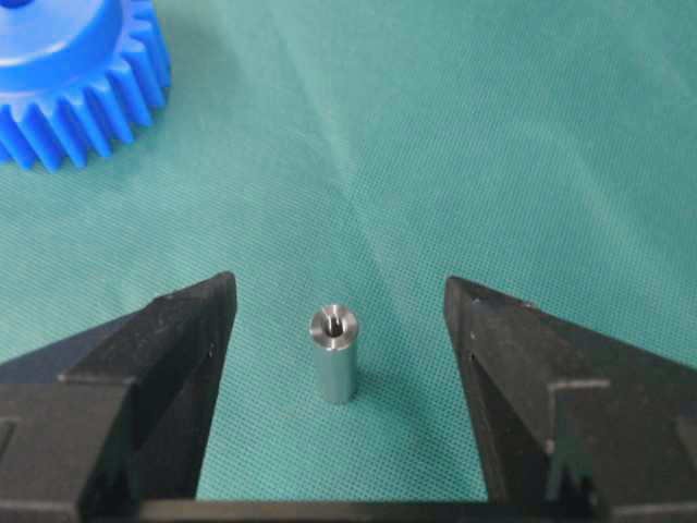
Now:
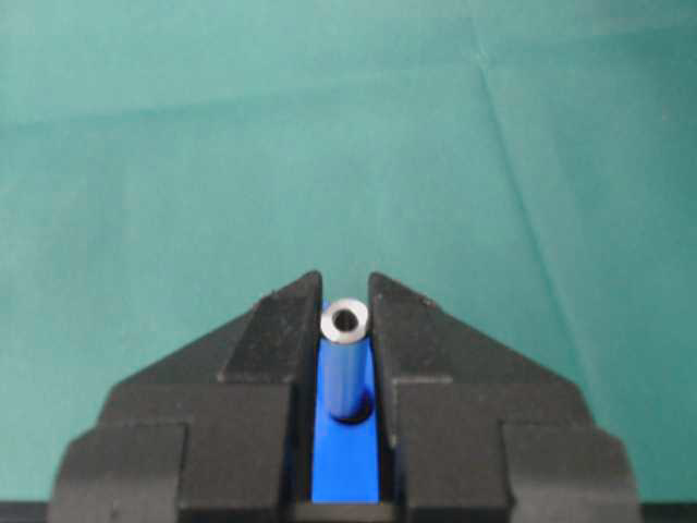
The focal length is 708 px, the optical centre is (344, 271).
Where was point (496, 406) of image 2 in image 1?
on the gripper
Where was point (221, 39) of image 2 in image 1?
out of view
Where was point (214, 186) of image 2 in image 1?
out of view
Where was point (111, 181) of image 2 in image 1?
out of view
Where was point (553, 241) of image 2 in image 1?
out of view
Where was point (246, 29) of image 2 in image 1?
out of view
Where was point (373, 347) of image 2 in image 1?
on the gripper
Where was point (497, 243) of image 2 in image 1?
out of view
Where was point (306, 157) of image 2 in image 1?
out of view
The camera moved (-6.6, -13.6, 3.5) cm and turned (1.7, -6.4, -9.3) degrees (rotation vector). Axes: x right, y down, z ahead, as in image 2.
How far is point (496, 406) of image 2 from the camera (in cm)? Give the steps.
Same point in image 1: it moves with the camera, so can't triangulate
Estimated depth ≈ 8.9 cm
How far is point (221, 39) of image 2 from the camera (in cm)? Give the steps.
Same point in image 1: out of view, so can't triangulate
Estimated depth ≈ 33.8 cm
